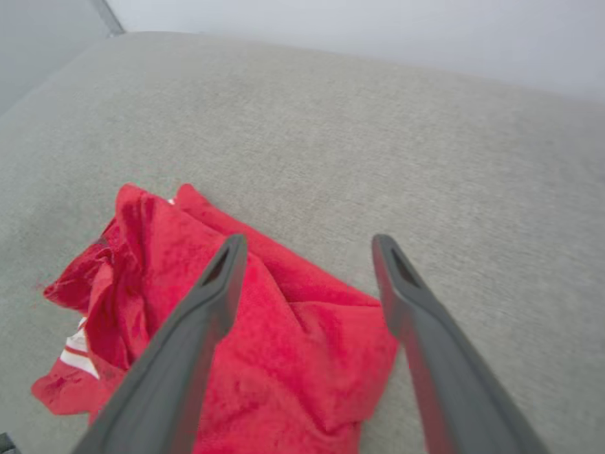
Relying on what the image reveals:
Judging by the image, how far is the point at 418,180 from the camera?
25.6cm

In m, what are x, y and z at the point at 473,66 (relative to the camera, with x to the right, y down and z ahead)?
(0.261, -0.246, 0.472)

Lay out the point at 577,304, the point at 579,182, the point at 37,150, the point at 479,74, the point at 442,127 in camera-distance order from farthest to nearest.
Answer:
the point at 479,74 → the point at 37,150 → the point at 442,127 → the point at 579,182 → the point at 577,304

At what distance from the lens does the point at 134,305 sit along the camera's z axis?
19.5 cm

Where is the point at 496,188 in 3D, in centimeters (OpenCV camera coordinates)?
(15.0, -3.0, 24.2)

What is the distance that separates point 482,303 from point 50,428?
303 millimetres

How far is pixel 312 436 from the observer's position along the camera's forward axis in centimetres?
15.1

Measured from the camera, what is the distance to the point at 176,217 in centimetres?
21.5

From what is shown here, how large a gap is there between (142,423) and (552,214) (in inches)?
10.71

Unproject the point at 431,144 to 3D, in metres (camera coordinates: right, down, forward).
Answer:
(0.114, -0.074, 0.278)

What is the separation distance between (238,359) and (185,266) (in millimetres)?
72

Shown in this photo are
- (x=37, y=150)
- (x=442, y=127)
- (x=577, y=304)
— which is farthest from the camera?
(x=37, y=150)

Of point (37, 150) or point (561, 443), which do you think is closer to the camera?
point (561, 443)

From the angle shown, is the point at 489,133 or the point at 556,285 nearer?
the point at 556,285

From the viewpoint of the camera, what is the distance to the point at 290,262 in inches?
8.73

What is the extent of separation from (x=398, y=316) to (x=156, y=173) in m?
0.294

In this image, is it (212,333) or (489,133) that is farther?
(489,133)

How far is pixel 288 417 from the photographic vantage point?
0.156 m

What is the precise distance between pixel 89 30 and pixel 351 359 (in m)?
1.037

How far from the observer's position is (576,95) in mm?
428

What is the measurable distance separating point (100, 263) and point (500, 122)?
0.345 metres

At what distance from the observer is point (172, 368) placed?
6.2cm

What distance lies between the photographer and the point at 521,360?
7.01 inches
